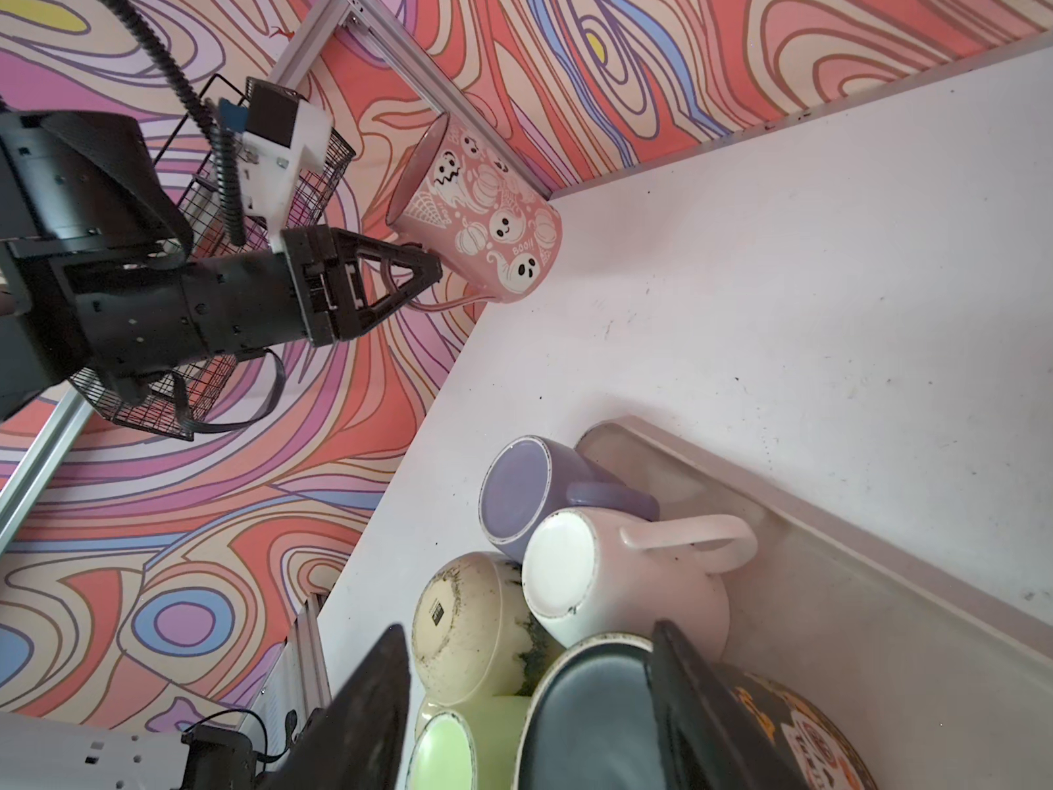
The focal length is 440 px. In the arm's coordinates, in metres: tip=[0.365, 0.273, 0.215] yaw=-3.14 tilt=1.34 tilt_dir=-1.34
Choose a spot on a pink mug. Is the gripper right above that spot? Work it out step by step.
Pink mug: pixel (489, 218)
Spot straight below the gripper: (827, 754)
Gap right in the picture ≈ -0.042 m
Gap up in the picture ≈ 0.277 m
Picture right, in the arm's axes = (cos(yaw), sin(yaw)) = (cos(-3.14), sin(-3.14)) = (-1.000, -0.002)
Picture up, in the arm's axes = (-sin(yaw), cos(yaw)) = (0.002, -1.000)
Move = gap right · picture right + gap up · picture up = -0.042 · (-1.000, -0.002) + 0.277 · (0.002, -1.000) = (0.043, -0.277) m
Target = tip + move = (0.365, 0.273) + (0.043, -0.277) = (0.408, -0.004) m
Distance to move = √(0.043² + (-0.277)²) = 0.280 m
Lined up (within 0.02 m)? 0.280 ≥ 0.02, so no
